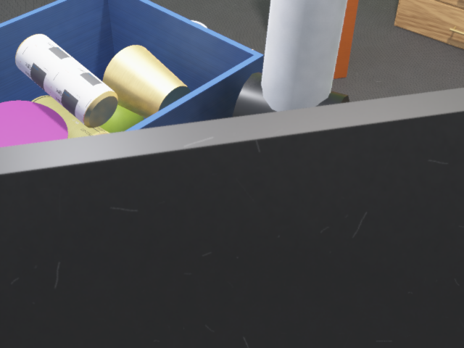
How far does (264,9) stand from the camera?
2.84 meters

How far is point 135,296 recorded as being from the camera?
1.234 ft

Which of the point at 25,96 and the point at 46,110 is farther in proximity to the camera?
the point at 25,96

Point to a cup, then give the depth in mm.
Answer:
(142, 82), 792 mm

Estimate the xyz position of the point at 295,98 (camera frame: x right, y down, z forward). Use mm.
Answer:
(67, -80, 673)

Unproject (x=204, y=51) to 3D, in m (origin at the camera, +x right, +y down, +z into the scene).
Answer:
(-0.036, -0.163, 0.849)

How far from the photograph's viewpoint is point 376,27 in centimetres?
272.6

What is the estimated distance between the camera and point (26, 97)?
91.4cm

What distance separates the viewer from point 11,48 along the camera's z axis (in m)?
0.86

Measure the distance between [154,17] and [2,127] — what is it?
271mm

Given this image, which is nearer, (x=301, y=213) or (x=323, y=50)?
(x=301, y=213)

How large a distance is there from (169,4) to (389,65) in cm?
101.8

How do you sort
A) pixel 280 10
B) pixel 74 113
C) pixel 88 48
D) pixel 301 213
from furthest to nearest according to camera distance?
1. pixel 88 48
2. pixel 74 113
3. pixel 280 10
4. pixel 301 213

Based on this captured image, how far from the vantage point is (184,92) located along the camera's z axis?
806 millimetres

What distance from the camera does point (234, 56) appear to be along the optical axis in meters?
0.81

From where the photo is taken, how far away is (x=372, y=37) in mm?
2666

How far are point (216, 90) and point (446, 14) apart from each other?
2.08 meters

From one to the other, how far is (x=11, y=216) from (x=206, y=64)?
57.6cm
